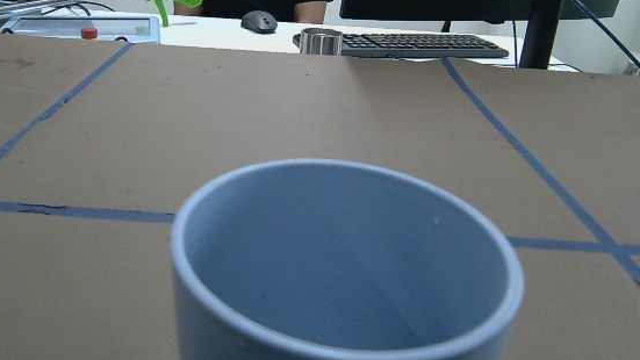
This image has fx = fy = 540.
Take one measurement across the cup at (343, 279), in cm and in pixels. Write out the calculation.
True span ≈ 7.6 cm
Edge pixels: (173, 279), (524, 279)
Span in pixels = 524 − 173 = 351 px
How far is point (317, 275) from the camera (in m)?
0.168
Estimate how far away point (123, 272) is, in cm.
27.1
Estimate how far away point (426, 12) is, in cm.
77.9
